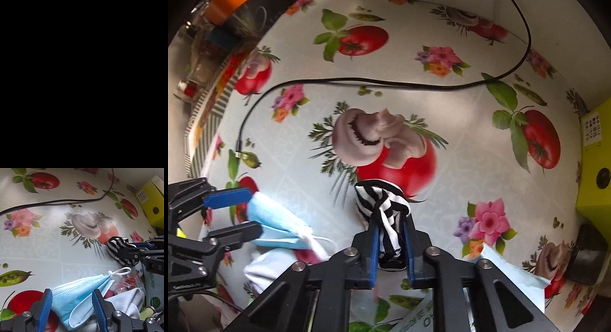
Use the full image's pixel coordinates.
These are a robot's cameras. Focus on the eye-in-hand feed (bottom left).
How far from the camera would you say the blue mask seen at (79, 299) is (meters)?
0.120 m
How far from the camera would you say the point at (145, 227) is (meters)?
0.303 m
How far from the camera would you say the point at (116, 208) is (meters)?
0.268 m
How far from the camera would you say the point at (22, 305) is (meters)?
0.111 m
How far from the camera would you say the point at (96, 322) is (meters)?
0.119 m
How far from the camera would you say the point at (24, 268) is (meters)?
0.129 m
